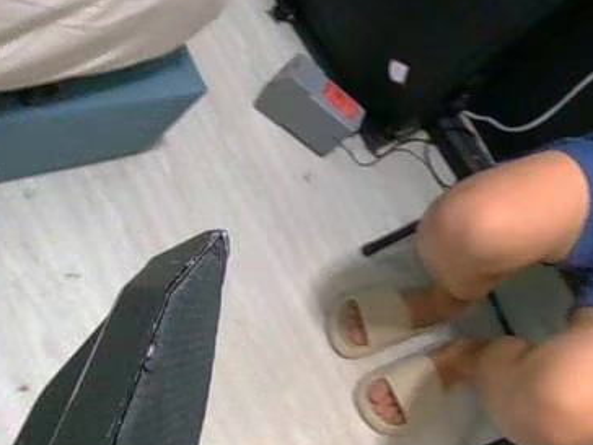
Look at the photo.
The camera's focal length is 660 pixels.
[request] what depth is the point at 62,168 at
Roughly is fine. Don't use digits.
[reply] Ninety-seven centimetres.
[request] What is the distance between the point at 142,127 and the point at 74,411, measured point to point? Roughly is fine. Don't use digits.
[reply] Ninety centimetres.
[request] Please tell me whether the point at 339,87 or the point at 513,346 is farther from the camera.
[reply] The point at 339,87.
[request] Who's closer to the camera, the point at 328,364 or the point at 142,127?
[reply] The point at 142,127.
